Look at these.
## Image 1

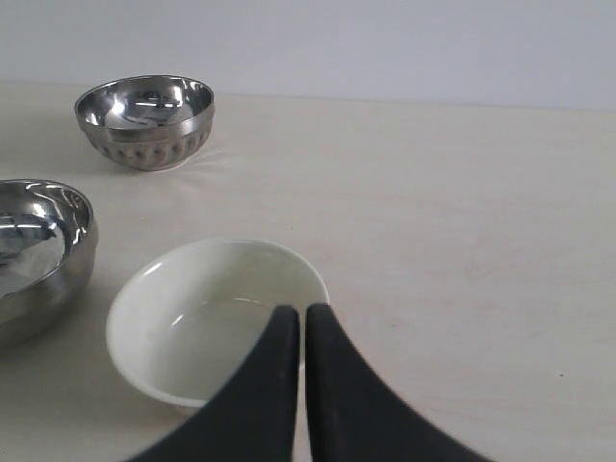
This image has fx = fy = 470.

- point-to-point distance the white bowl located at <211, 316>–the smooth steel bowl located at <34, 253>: 5.6 inches.
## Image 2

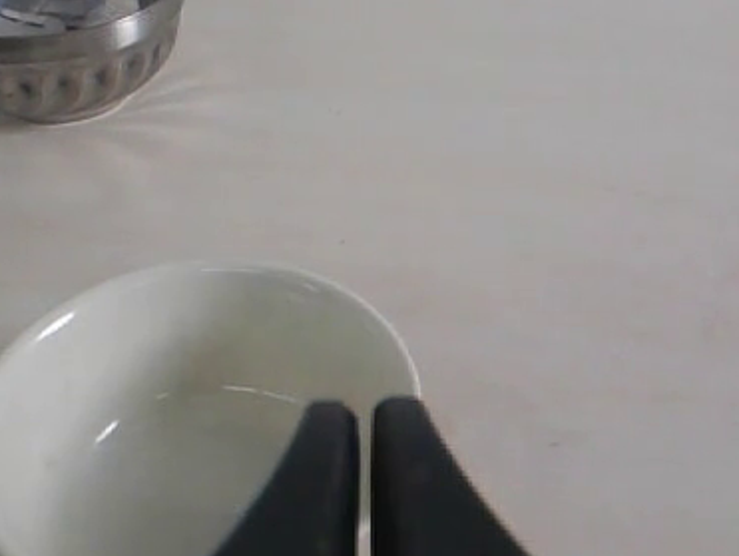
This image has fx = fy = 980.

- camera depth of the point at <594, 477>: 13.3 inches.
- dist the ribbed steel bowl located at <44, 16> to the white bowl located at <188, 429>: 11.2 inches.
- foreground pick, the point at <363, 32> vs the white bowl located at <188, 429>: The white bowl located at <188, 429>.
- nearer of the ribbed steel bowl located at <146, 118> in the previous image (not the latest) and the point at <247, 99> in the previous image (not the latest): The ribbed steel bowl located at <146, 118> in the previous image (not the latest).
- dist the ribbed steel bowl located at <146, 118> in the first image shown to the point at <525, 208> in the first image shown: 16.1 inches.
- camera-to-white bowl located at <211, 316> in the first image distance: 13.6 inches.
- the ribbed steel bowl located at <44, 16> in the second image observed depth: 20.7 inches.
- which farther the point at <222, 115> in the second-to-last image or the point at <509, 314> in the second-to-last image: The point at <222, 115> in the second-to-last image.
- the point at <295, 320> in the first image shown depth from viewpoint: 4.2 inches.
